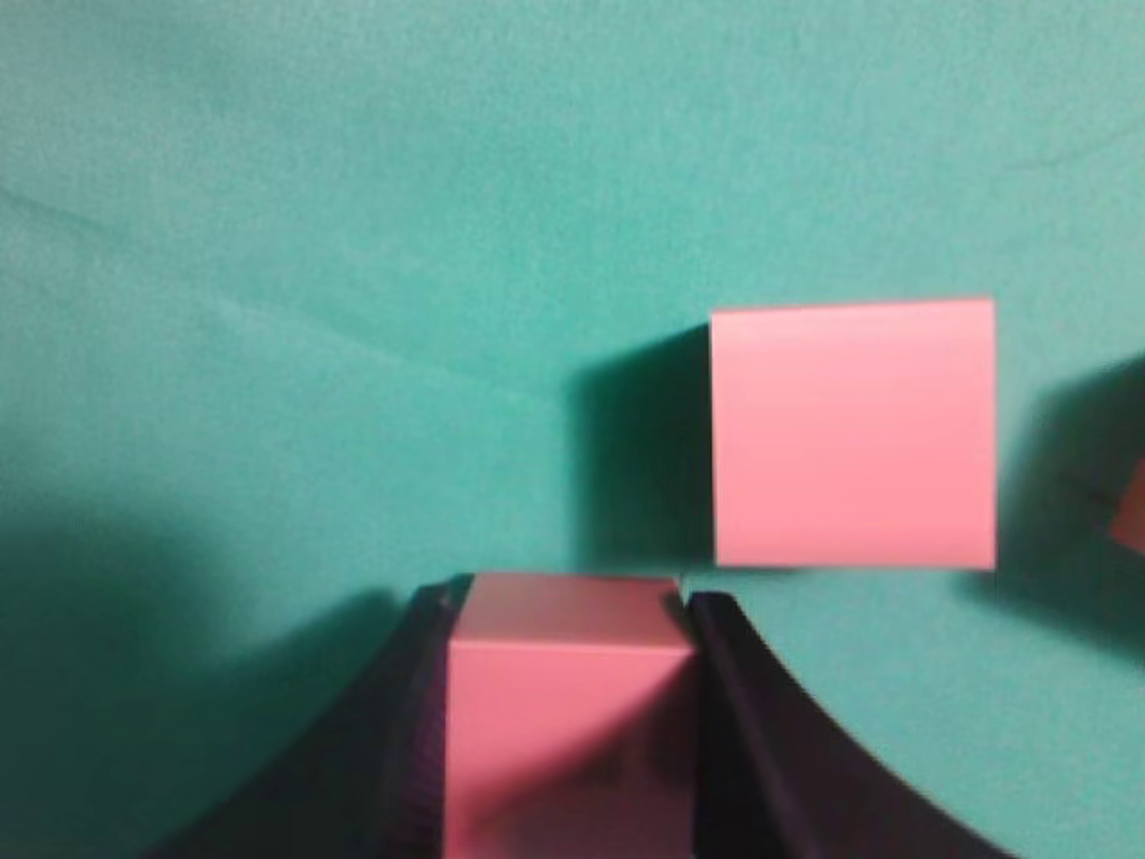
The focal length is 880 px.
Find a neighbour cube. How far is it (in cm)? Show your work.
Location: (854, 435)
Opposite edges: (712, 433), (995, 433)
Size in pixels = 995 - 712 = 283 px
True size ≈ 3.1 cm
Depth = focal length × true size / size in pixels = 880 × 3.1 / 283 = 9.6 cm
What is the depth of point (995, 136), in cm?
12.2
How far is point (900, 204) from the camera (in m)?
0.125
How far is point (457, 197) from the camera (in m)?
0.137
